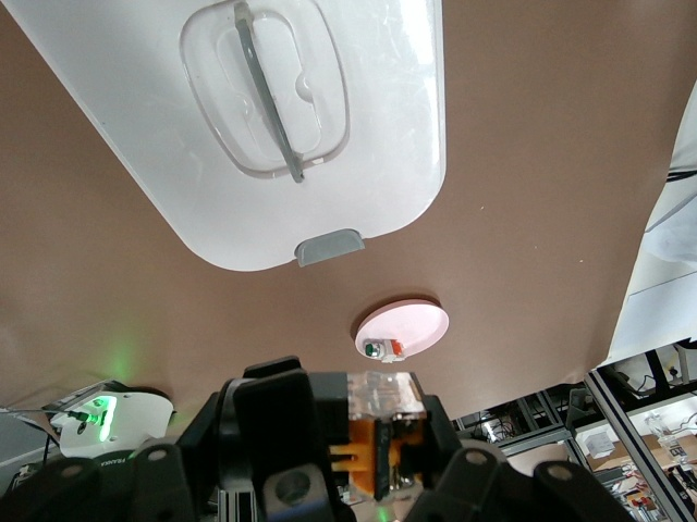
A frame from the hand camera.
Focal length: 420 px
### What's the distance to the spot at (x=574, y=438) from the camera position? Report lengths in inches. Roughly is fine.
66 in.

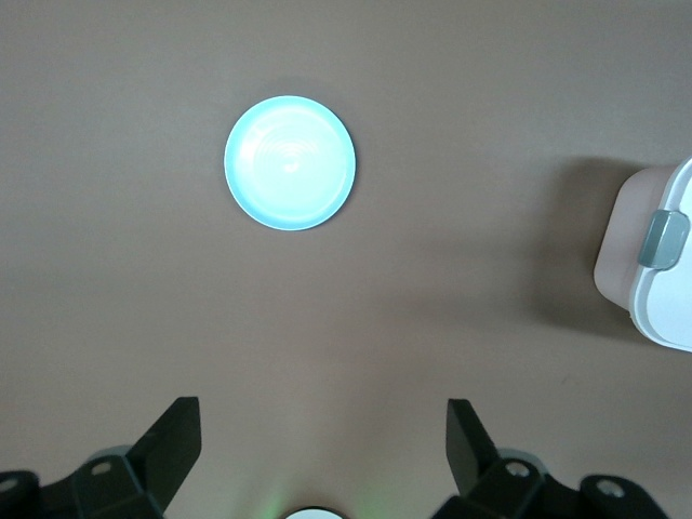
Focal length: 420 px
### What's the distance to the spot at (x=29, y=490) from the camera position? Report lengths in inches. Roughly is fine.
4 in.

